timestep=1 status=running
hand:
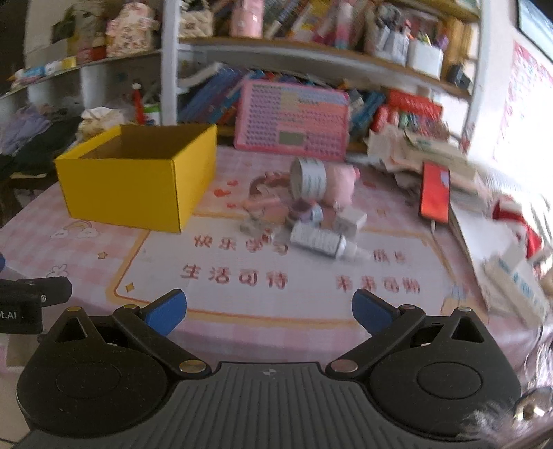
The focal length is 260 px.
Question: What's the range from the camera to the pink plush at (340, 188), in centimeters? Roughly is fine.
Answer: 45 cm.

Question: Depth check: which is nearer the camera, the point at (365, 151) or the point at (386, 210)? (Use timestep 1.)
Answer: The point at (386, 210).

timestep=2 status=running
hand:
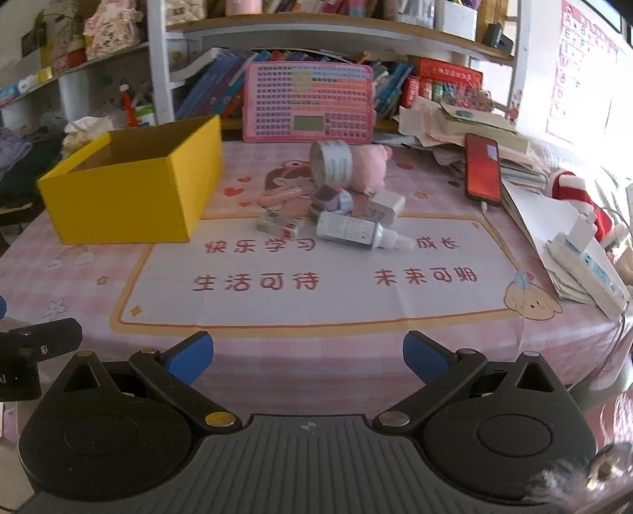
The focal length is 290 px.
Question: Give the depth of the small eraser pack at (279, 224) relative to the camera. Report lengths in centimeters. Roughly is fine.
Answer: 37 cm.

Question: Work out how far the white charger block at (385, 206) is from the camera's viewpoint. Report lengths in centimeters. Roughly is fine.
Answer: 39 cm.

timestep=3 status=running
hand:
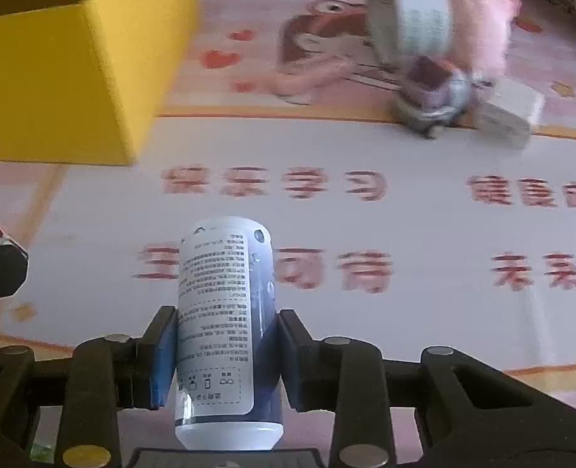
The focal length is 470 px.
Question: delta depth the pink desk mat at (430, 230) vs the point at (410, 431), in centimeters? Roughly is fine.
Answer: 8 cm.

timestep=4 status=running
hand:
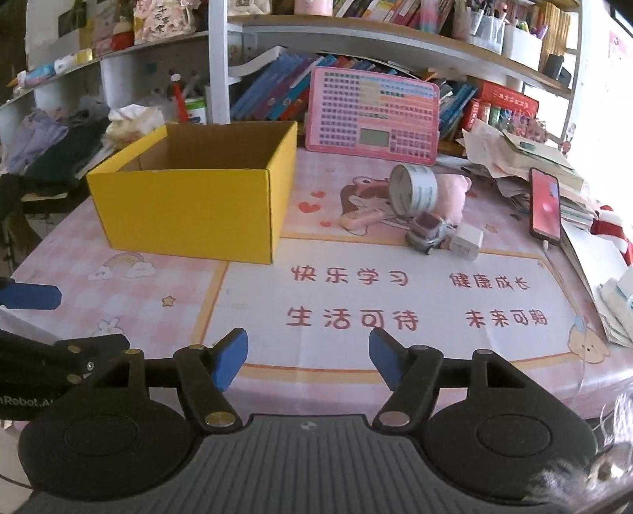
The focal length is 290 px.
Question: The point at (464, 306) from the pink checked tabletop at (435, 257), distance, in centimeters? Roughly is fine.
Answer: 9 cm.

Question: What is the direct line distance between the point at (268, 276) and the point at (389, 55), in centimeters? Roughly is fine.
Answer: 78 cm.

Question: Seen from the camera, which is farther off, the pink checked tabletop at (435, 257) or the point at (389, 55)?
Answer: The point at (389, 55).

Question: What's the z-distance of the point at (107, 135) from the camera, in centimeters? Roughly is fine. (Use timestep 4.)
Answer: 50 cm.

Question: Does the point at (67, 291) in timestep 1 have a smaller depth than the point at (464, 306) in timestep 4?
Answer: Yes.

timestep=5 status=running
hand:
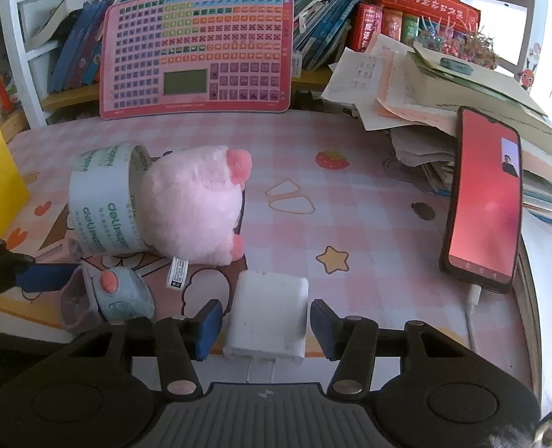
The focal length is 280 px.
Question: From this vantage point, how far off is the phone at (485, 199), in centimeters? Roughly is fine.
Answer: 19 cm.

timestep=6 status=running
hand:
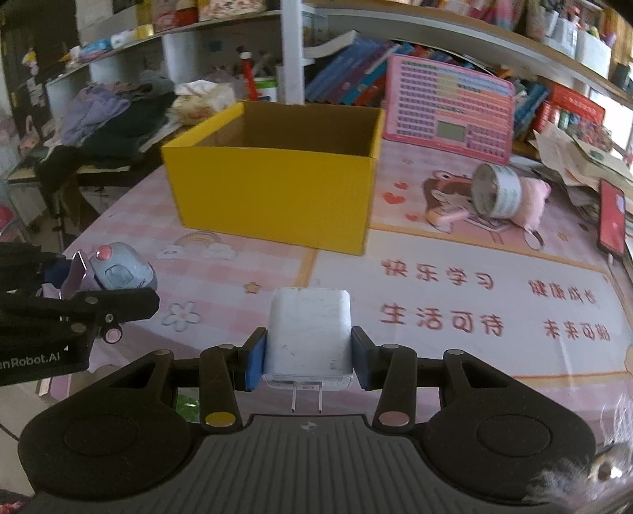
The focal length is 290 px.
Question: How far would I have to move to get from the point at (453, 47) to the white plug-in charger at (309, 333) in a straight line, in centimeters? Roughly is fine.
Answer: 90 cm.

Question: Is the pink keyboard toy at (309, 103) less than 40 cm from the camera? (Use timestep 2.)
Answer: No.

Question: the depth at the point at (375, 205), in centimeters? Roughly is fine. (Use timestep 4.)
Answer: 47 cm.

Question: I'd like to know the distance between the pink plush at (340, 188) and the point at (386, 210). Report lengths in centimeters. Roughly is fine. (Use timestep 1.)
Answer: 13 cm.

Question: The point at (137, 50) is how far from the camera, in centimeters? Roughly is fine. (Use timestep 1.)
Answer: 56 cm.

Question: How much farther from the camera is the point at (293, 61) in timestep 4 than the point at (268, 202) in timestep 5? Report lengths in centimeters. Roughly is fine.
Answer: 36 cm.

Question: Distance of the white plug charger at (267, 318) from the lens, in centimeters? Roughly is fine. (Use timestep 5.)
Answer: 12 cm.

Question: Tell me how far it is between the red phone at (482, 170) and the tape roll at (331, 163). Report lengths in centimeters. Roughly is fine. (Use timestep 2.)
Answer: 30 cm.

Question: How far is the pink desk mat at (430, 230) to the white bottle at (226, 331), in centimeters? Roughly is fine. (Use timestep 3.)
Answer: 18 cm.

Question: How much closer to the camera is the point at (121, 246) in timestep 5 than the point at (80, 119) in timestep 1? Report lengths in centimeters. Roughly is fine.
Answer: 44 cm.

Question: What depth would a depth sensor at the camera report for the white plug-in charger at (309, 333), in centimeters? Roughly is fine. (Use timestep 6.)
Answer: 13 cm.

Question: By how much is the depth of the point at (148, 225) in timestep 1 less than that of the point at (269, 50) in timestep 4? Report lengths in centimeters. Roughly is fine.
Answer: 19 cm.

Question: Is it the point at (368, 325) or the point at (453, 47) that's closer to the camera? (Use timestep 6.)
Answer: The point at (368, 325).

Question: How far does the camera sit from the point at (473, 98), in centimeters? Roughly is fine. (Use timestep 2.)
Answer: 64 cm.

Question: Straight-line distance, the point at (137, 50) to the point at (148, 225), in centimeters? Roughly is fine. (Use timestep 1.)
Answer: 60 cm.

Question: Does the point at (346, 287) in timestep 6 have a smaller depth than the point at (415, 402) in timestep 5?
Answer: No.

